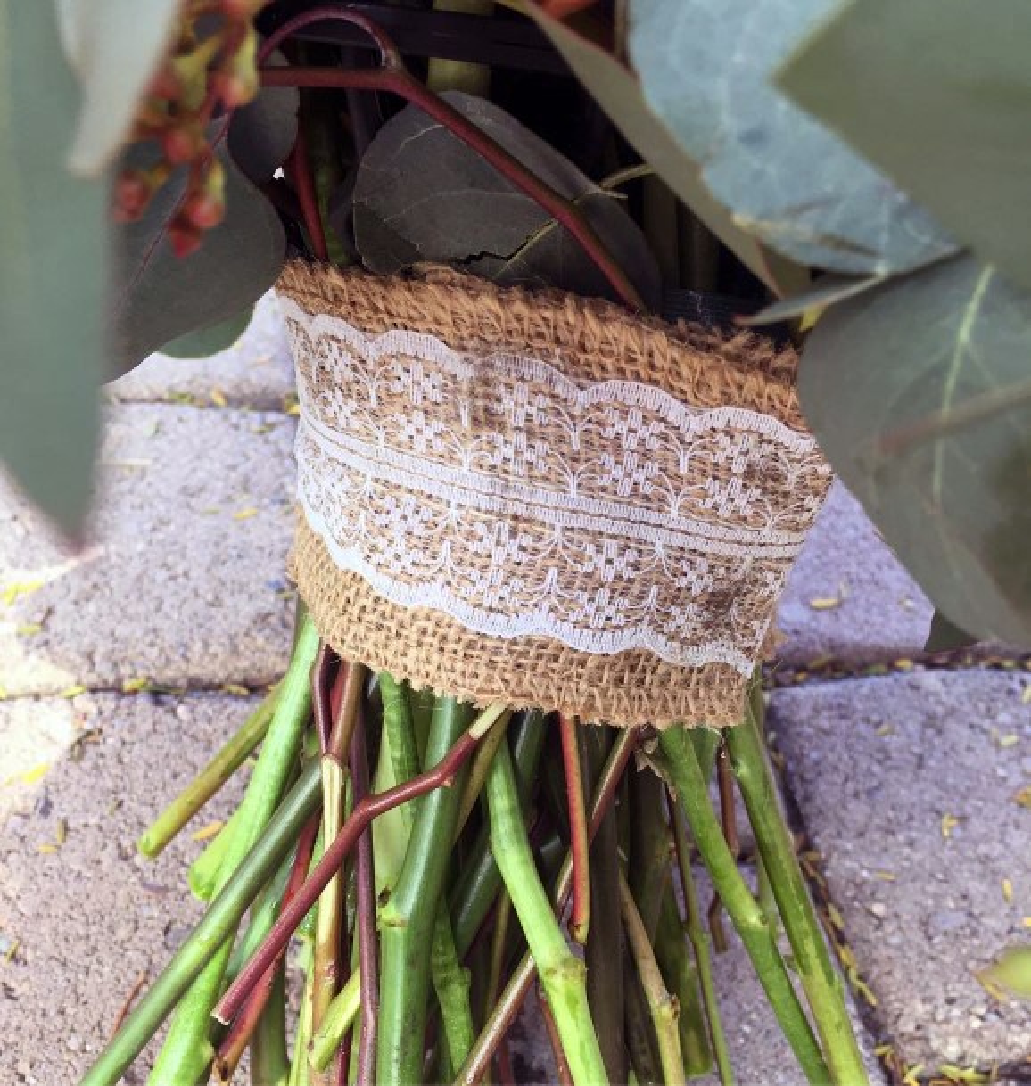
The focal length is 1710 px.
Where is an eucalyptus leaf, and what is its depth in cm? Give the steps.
Location: (486, 205)
Opposite edges: (361, 166), (657, 266)
Size in the image = sqrt((657 - 361)**2 + (266 - 166)**2) = 312 px
Actual size ~ 5.0 cm
Distance from the camera = focal length * actual size / size in the image = 1710 * 5.0 / 312 = 27.4 cm
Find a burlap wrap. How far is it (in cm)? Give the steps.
Location: (541, 493)
Opposite edges: (300, 396), (782, 584)
Size in the image = sqrt((782 - 300)**2 + (584 - 396)**2) = 517 px
Actual size ~ 9.3 cm
Distance from the camera = focal length * actual size / size in the image = 1710 * 9.3 / 517 = 30.8 cm
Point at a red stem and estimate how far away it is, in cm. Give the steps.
Location: (471, 139)
Opposite edges: (264, 68), (643, 304)
Size in the image = sqrt((643 - 264)**2 + (304 - 68)**2) = 446 px
Actual size ~ 6.5 cm
Distance from the camera = focal length * actual size / size in the image = 1710 * 6.5 / 446 = 24.9 cm
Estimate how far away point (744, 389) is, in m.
0.284
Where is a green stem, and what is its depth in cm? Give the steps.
Location: (416, 912)
Opposite edges: (391, 1083), (452, 698)
Size in the image = sqrt((452 - 391)**2 + (1083 - 698)**2) = 390 px
Actual size ~ 7.4 cm
Distance from the camera = focal length * actual size / size in the image = 1710 * 7.4 / 390 = 32.4 cm
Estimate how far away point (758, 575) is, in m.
0.321
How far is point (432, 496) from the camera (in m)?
0.310
